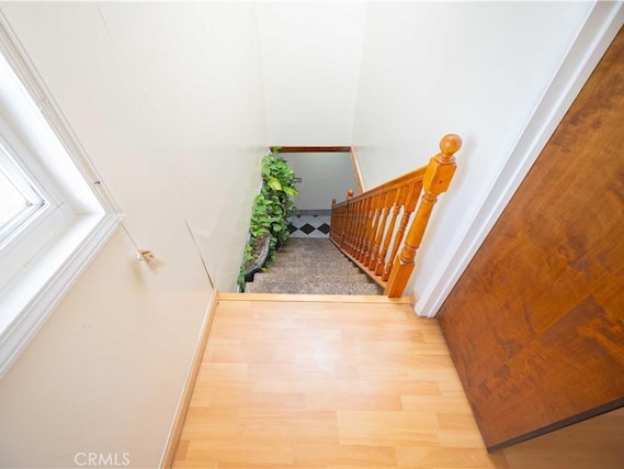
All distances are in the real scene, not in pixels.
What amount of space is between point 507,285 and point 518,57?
738 millimetres

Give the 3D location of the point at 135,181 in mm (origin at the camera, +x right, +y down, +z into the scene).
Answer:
(-567, -168, 760)

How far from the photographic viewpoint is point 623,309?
0.60m

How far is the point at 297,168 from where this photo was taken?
5.27m

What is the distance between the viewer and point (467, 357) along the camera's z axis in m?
1.20

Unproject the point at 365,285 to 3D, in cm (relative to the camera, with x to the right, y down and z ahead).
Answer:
(47, 46, 228)

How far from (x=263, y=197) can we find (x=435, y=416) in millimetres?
2525

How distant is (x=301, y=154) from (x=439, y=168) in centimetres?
419

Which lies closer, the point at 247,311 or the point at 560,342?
the point at 560,342

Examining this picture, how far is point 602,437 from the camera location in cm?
104

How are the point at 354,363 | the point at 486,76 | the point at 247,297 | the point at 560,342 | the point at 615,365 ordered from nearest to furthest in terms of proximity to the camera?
1. the point at 615,365
2. the point at 560,342
3. the point at 486,76
4. the point at 354,363
5. the point at 247,297

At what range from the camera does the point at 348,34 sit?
3.14 m

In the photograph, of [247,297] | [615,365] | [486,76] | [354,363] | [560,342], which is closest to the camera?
[615,365]

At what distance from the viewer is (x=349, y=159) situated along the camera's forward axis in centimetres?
518

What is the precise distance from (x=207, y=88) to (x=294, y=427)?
5.93ft

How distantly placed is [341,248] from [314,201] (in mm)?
2494

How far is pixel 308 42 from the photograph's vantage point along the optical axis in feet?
10.3

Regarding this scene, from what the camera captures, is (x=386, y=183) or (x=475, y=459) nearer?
(x=475, y=459)

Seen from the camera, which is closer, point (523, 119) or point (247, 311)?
point (523, 119)

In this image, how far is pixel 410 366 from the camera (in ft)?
4.27

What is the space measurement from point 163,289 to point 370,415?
1051 mm

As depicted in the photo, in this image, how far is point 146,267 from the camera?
0.83 meters

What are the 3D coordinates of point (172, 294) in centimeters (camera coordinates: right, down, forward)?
(-60, 26, 102)
